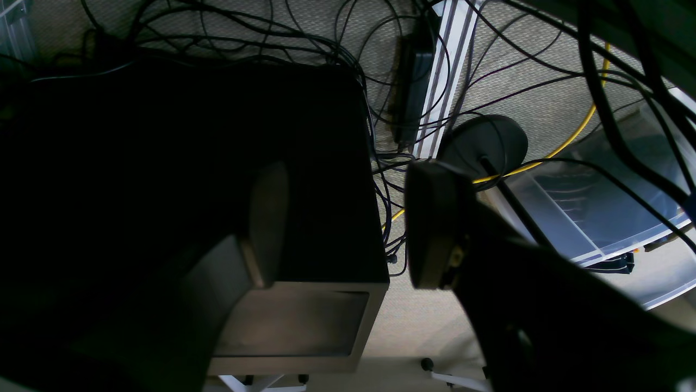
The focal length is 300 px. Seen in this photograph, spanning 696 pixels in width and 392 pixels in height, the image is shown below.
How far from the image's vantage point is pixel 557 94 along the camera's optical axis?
2.259ft

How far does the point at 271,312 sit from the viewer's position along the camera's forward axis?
28.4cm

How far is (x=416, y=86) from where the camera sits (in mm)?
583

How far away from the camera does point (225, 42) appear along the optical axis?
0.56 m

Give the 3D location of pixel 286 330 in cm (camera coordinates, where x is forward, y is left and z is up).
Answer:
(31.0, 7.1, -13.8)

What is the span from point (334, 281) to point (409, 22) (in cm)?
50.6

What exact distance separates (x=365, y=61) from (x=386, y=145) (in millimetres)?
199

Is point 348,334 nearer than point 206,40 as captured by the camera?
Yes

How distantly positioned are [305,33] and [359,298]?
1.642 feet

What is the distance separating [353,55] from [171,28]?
34.3 centimetres

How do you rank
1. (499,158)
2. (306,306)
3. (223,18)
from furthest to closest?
(499,158) > (223,18) > (306,306)

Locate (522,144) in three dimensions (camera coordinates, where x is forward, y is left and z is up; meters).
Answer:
(0.757, -0.433, 0.142)

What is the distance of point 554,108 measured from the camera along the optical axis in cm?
71.1

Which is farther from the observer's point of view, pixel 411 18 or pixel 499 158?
pixel 499 158

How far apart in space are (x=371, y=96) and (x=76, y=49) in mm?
581

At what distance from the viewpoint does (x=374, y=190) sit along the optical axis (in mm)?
320

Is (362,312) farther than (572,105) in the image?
No

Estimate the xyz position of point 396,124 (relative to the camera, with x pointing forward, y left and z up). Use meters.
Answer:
(0.663, -0.095, 0.168)

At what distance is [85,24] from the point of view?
0.53 m

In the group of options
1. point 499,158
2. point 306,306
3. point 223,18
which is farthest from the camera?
point 499,158

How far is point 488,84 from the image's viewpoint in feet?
2.18

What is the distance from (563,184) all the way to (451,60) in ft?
1.60

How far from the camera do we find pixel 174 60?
0.56 meters
